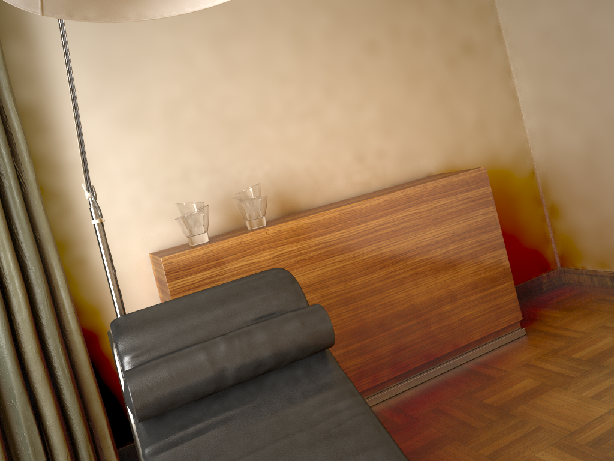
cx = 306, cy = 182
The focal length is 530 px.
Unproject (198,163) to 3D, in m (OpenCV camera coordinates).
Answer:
(-0.53, -0.09, 2.59)

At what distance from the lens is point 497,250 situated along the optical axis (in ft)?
8.88

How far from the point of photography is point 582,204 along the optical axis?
125 inches

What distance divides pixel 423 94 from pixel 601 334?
5.14ft

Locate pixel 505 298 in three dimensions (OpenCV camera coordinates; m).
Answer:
(1.01, 0.59, 2.70)

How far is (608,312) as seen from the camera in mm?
2772

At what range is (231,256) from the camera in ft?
7.11

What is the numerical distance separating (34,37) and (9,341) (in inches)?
51.8

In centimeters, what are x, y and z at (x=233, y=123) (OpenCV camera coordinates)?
(-37, -30, 268)

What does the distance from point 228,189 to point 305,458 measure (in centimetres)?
156

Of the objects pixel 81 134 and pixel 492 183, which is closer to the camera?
pixel 81 134

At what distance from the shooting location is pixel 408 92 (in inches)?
122

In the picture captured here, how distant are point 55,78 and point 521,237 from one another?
2792 mm

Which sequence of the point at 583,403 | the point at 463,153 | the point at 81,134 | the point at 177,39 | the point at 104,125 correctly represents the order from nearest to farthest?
1. the point at 81,134
2. the point at 583,403
3. the point at 104,125
4. the point at 177,39
5. the point at 463,153

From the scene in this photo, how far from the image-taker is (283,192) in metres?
2.75

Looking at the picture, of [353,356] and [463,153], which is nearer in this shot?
[353,356]

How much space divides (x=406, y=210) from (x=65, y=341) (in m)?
1.57

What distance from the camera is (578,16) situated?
115 inches

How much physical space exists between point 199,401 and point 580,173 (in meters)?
2.66

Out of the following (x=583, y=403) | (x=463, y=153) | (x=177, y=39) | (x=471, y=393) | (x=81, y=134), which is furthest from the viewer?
(x=463, y=153)

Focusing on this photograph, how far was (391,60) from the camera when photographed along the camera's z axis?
3.08 m

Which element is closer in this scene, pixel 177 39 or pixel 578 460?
pixel 578 460

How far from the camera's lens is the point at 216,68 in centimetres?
267
